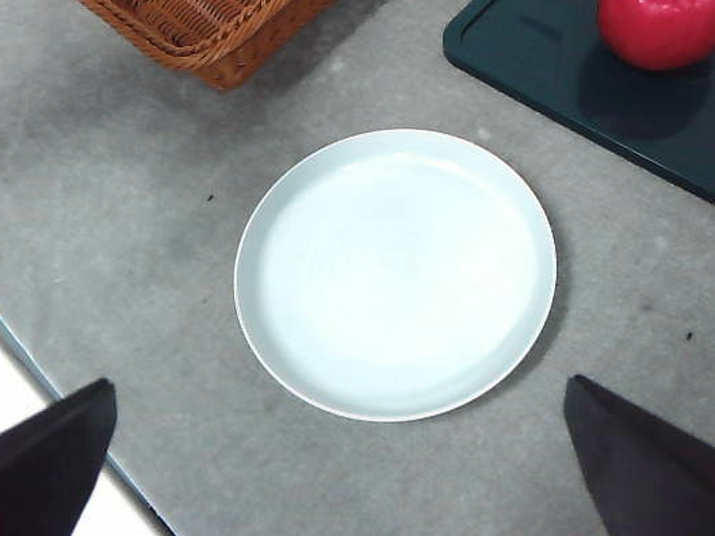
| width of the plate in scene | 18 cm |
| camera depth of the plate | 36 cm |
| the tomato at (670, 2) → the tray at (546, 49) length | 9 cm |
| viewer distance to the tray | 42 cm |
